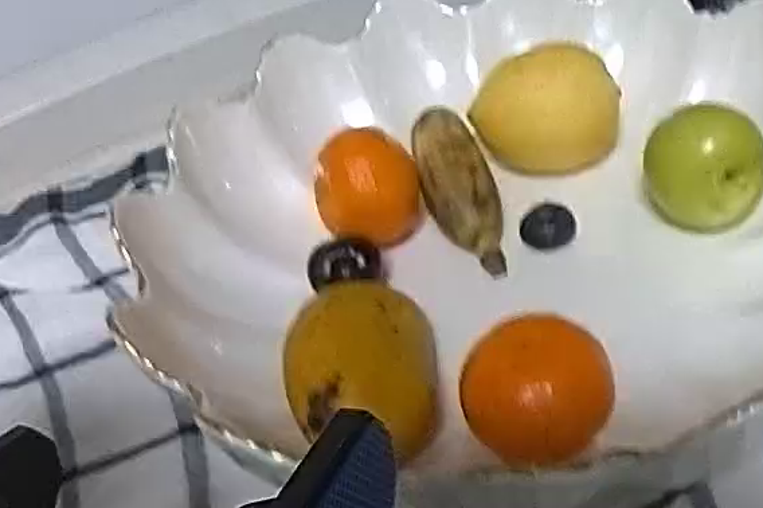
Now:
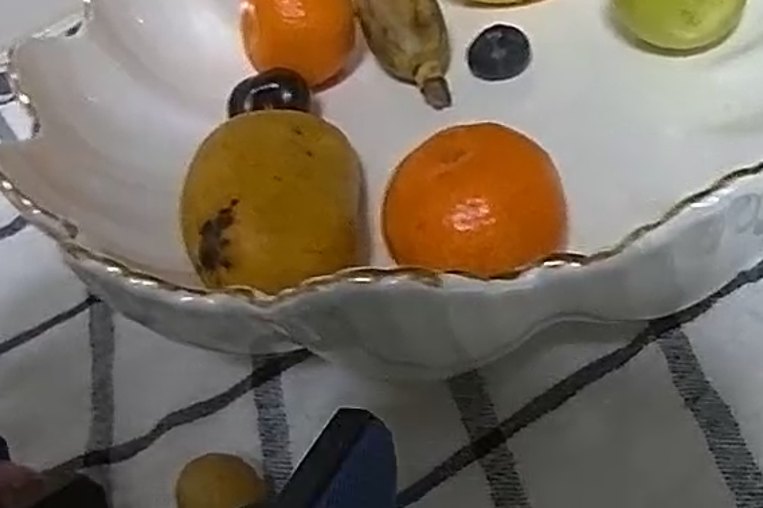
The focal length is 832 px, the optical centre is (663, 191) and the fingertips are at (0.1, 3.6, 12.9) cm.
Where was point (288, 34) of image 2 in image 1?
[359, 202]
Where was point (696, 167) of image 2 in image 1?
[721, 346]
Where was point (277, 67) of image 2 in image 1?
[351, 234]
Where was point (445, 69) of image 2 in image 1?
[500, 239]
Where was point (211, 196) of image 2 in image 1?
[316, 369]
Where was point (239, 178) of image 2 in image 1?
[340, 354]
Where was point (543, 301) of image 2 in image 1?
[606, 483]
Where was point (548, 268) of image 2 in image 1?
[612, 462]
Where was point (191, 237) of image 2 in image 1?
[297, 403]
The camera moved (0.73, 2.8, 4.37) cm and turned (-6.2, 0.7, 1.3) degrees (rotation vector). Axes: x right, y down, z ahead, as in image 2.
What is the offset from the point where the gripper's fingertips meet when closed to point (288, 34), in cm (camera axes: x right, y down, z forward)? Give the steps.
Same point in image 1: (359, 202)
Lens distortion: too large to triangulate
Depth ≈ 25.6 cm
Right of the camera ≈ -12.6 cm
Down from the camera ≈ -5.3 cm
Offset = (right, down, depth) - fingertips = (-12.6, -5.3, 25.6) - (0.1, 3.6, 12.9) = (-12.7, -8.9, 12.7) cm
Would the fingertips close on that exact spot? no
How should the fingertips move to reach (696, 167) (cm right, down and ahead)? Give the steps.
Same point in image 1: (721, 346)
Lens distortion: small
With the camera's turn undone = (721, 346) rotated by (6.2, -0.7, -1.3) degrees = (712, 253)
Parallax in y = 253 - 167 = 86 px
Pixels from centre = 253 - 191 = 62 px
Depth = (focal length * move down - pixels from centre * move ahead) / parallax = (832 * 2.8 - 62 * 4.37) / 86 = (2329.6 - 270.94) / 86 = 2058.66 / 86 = 23.9 cm
Right of the camera = (x - centre x) * depth / focal length = (696 - 663) * 23.9 / 832 = 0.9 cm
Down from the camera = (y - centre y) * depth / focal length = (167 - 191) * 23.9 / 832 = -0.7 cm
Offset = (right, down, depth) - fingertips = (0.9, -0.7, 23.9) - (0.1, 3.6, 12.9) = (0.8, -4.3, 11.0) cm
Would the fingertips close on that exact spot? no
